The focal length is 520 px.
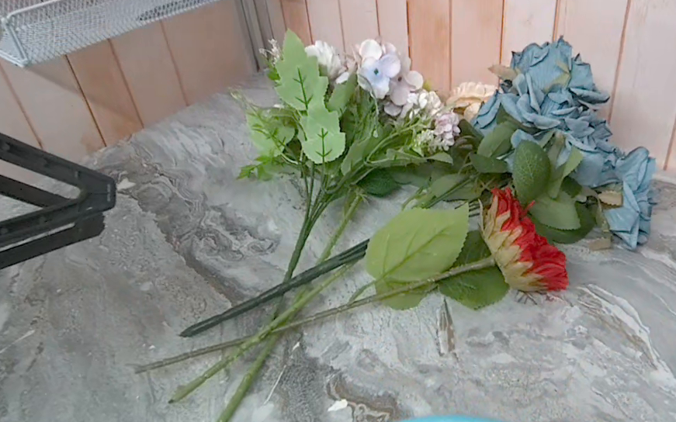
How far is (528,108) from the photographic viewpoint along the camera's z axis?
40.1cm

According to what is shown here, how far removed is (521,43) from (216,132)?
1.282ft

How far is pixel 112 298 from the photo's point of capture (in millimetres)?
484

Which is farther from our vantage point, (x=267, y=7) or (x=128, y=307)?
(x=267, y=7)

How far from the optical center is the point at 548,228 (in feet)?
1.33

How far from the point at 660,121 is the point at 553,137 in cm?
20.1

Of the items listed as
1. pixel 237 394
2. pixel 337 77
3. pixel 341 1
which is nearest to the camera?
pixel 237 394

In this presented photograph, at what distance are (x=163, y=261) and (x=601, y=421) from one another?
1.271 ft

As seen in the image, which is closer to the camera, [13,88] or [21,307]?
[21,307]

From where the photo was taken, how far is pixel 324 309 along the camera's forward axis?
429mm

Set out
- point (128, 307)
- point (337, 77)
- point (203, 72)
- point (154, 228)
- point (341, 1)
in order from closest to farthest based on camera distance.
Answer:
1. point (128, 307)
2. point (337, 77)
3. point (154, 228)
4. point (341, 1)
5. point (203, 72)

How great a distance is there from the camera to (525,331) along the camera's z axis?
370 mm

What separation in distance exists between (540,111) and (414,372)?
0.22 metres

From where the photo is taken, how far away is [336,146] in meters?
0.49

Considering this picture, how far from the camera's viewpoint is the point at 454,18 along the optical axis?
2.047 ft

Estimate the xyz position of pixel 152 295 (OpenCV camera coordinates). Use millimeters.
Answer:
(-148, 65, 478)

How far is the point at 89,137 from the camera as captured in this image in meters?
0.76

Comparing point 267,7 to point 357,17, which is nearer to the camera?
point 357,17

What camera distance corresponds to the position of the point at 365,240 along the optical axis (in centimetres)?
45.9

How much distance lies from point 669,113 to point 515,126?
202mm

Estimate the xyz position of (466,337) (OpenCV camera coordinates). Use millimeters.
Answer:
(97, 88, 378)

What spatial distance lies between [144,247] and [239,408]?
0.708 ft

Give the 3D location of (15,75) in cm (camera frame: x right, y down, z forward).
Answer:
(-36.0, -14.9, 68.4)
